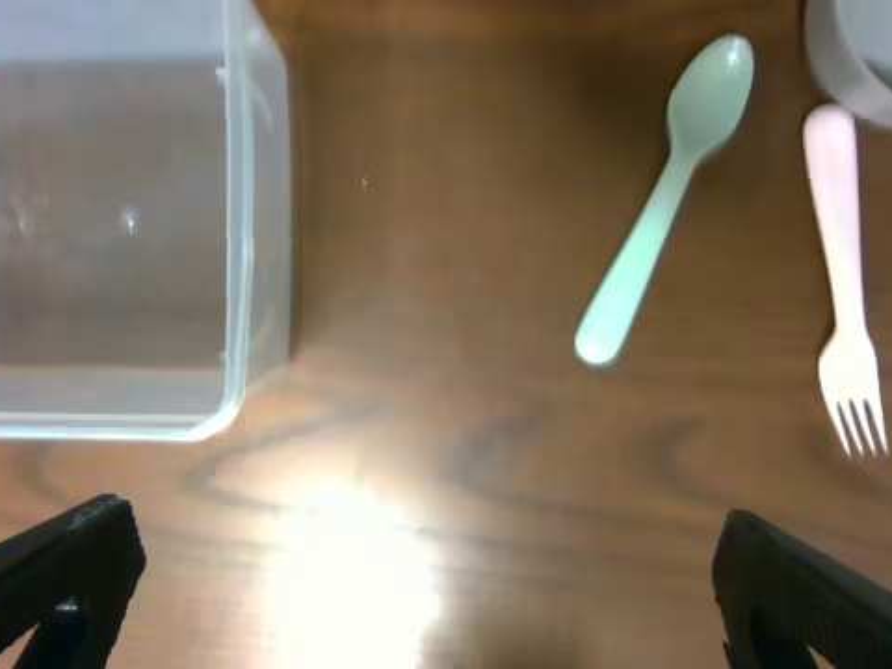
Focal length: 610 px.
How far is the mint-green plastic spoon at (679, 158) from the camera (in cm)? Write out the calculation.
True size ~ 16.2 cm
Endpoints: (580, 358), (741, 35)
Apparent size = sqrt((741 - 580)**2 + (358 - 35)**2) = 361 px
Distance = focal length * true size / apparent size = 610 * 16.2 / 361 = 27.4 cm
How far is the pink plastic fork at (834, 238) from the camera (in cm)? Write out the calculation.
True size ~ 16.6 cm
Endpoints: (821, 107), (858, 458)
Apparent size = sqrt((858 - 821)**2 + (458 - 107)**2) = 353 px
Distance = focal length * true size / apparent size = 610 * 16.6 / 353 = 28.7 cm
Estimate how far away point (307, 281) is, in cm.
30.6
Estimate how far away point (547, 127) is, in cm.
29.0
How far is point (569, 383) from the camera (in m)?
0.297
